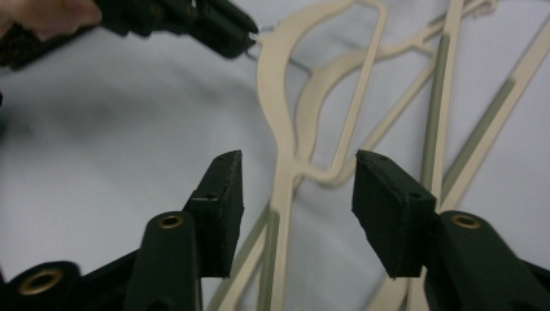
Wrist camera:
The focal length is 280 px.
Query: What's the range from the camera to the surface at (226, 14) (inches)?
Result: I'd say 7 inches.
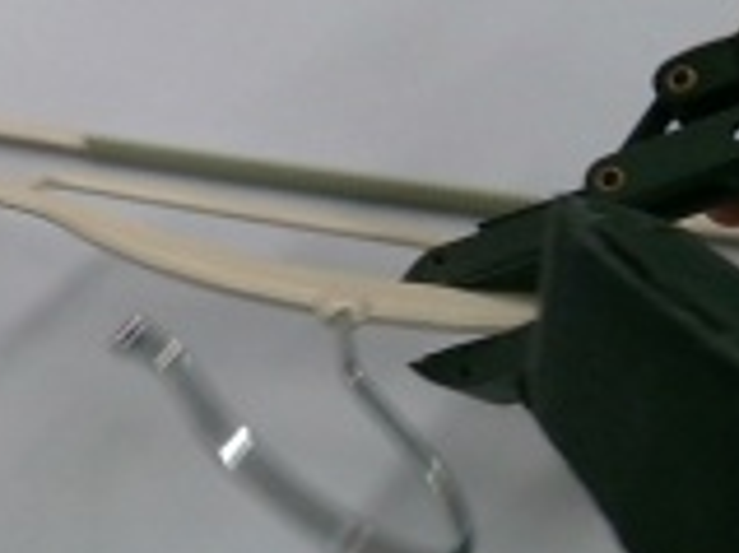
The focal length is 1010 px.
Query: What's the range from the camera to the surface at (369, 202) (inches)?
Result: I'd say 12 inches.
